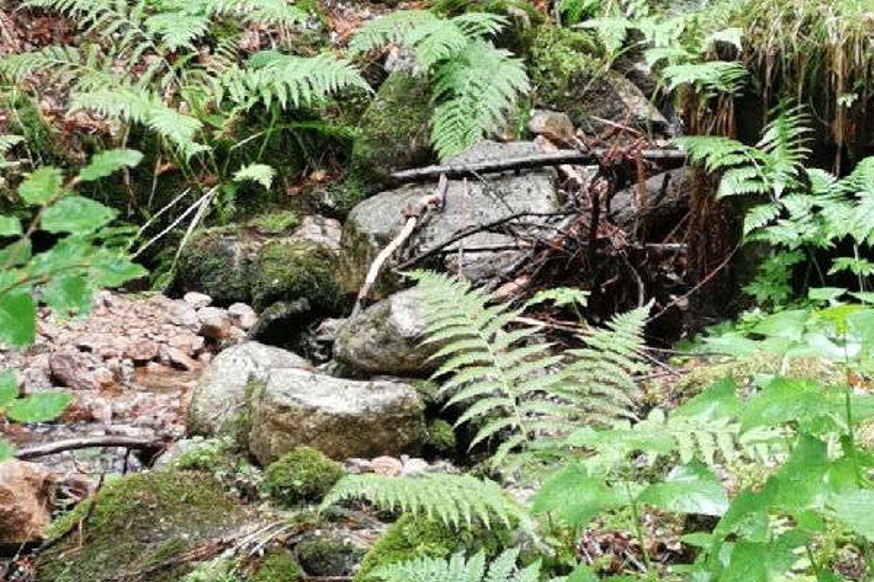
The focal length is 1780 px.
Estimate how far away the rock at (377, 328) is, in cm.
470.3
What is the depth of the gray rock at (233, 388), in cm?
448.0
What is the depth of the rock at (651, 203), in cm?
528.9
